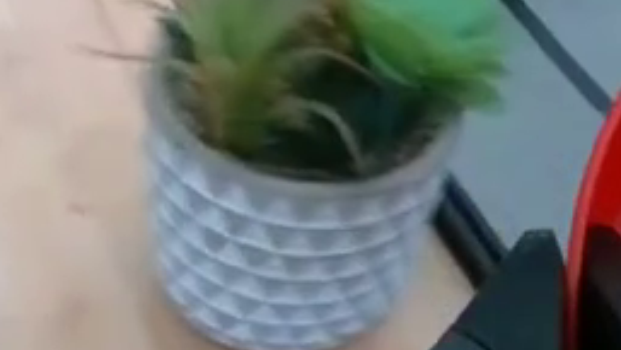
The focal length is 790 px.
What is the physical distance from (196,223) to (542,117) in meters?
1.57

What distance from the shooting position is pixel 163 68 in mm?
319

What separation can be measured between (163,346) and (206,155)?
123 millimetres

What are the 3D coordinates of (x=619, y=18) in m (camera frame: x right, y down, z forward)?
(0.864, -0.439, 2.059)

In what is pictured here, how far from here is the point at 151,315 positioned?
0.39 meters

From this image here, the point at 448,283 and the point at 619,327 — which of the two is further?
the point at 448,283

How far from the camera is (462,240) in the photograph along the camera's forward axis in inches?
16.64

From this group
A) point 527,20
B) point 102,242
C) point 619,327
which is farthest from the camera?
point 527,20

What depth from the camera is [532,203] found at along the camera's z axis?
1.59 metres

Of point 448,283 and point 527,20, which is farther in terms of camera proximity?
point 527,20

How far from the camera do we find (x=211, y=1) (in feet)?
0.94

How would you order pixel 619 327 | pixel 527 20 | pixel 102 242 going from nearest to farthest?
1. pixel 619 327
2. pixel 102 242
3. pixel 527 20

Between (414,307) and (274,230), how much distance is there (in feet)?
0.43

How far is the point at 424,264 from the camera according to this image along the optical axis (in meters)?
0.43

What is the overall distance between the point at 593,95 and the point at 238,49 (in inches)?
67.37

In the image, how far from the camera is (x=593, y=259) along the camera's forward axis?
0.294ft

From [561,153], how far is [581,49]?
0.39 metres

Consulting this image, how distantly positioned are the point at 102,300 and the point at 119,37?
185 millimetres

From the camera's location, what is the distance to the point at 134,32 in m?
0.51

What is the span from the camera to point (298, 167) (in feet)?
0.98

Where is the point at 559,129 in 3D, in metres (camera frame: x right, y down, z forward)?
(0.580, -0.105, 1.755)

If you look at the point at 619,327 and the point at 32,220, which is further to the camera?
the point at 32,220

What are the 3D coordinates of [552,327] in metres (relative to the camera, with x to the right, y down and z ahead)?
(0.023, 0.015, 0.073)
